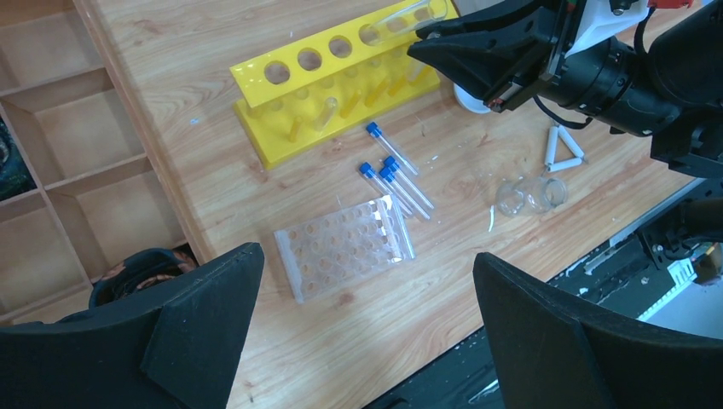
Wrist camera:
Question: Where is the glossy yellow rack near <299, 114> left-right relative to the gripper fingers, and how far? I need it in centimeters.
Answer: 7.7 centimeters to the left

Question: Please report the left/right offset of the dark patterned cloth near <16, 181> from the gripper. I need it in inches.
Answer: 11.1 inches to the left

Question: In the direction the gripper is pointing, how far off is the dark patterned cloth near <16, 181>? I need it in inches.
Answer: Roughly 4.6 inches

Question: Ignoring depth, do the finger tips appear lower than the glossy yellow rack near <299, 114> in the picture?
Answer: Yes

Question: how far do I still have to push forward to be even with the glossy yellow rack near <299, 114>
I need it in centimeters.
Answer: Roughly 24.8 centimeters

